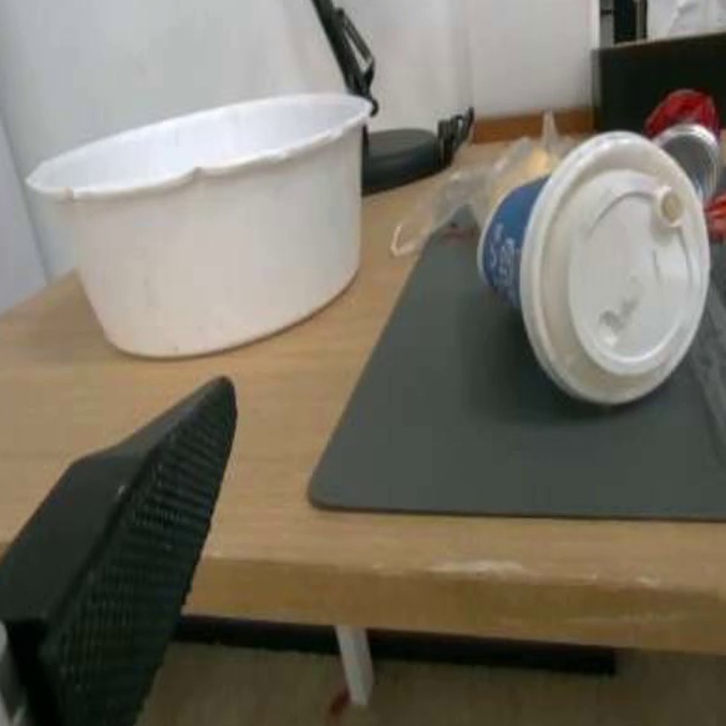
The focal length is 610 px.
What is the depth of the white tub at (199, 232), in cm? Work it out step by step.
Actual size ≈ 18.3 cm
Opposite edges: (78, 267), (358, 187)
Size in pixels = √((358 - 78)² + (267 - 187)²) = 291 px
Depth = focal length × actual size / size in pixels = 610 × 18.3 / 291 = 38.4 cm
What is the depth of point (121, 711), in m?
0.082
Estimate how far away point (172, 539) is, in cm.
9.5
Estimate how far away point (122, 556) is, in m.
0.082
